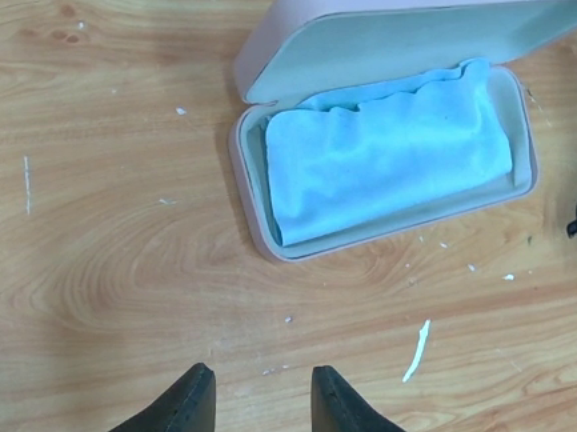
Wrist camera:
true width of the light-blue cloth @ (384,146) (centimetres) = 5.9
line length the lid @ (353,30) to the light-blue cloth @ (384,146) (centimetres) = 6.4
